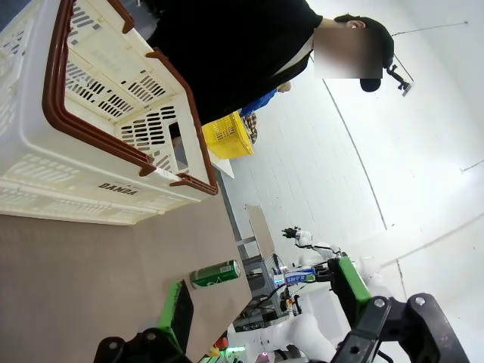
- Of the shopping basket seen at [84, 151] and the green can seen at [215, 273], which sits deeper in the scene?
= green can
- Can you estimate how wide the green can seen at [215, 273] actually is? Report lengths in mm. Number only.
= 53
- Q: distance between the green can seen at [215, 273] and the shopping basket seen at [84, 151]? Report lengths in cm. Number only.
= 55.1
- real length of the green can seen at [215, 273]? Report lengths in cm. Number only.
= 14.1
